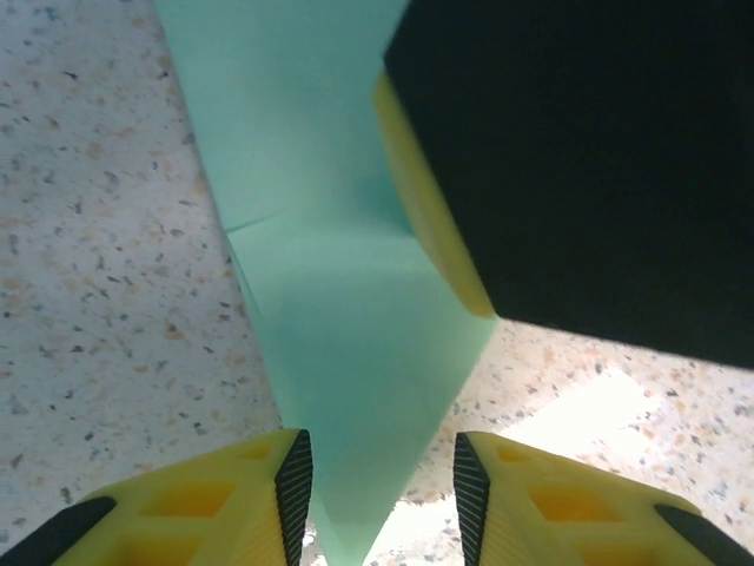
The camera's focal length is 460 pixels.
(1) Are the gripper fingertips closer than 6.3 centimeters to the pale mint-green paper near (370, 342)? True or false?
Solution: True
